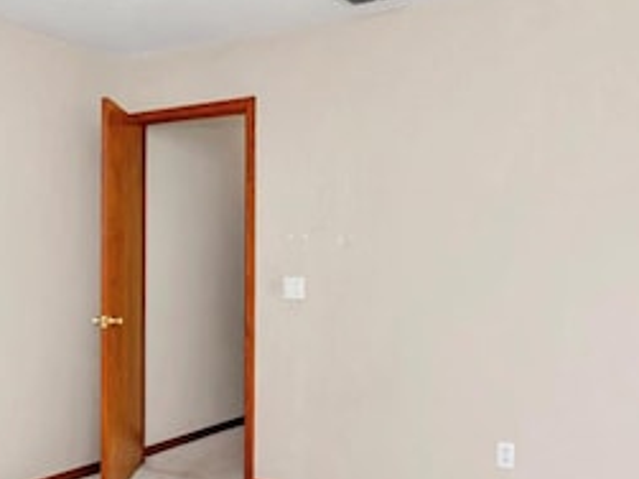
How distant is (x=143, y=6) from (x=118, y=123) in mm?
698

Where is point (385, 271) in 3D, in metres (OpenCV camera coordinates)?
(0.30, 0.16, 4.04)

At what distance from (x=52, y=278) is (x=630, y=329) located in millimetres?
2827

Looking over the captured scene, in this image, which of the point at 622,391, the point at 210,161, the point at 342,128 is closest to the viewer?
the point at 622,391

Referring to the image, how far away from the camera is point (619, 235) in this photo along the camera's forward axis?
140 inches

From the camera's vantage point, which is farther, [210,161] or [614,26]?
[210,161]

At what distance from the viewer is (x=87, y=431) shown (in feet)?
14.8

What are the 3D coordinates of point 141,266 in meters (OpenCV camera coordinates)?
(-1.10, 0.17, 4.80)

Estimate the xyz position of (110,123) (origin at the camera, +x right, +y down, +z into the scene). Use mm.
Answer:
(-1099, -602, 4127)

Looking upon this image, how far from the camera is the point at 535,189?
146 inches

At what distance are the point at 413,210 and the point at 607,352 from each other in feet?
3.44

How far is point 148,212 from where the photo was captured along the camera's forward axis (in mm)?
4998

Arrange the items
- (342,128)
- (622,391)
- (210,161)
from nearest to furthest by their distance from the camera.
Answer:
(622,391) < (342,128) < (210,161)

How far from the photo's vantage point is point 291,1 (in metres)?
3.83

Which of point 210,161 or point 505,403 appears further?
point 210,161

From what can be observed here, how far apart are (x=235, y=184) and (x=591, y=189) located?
9.94ft

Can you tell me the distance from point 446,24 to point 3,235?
239 cm

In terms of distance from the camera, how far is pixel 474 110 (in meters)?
3.86

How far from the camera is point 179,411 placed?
5.31 m

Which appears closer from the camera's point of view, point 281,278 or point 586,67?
point 586,67

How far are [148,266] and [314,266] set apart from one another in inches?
51.1

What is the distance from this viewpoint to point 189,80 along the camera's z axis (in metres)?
4.57

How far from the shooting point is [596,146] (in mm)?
3603
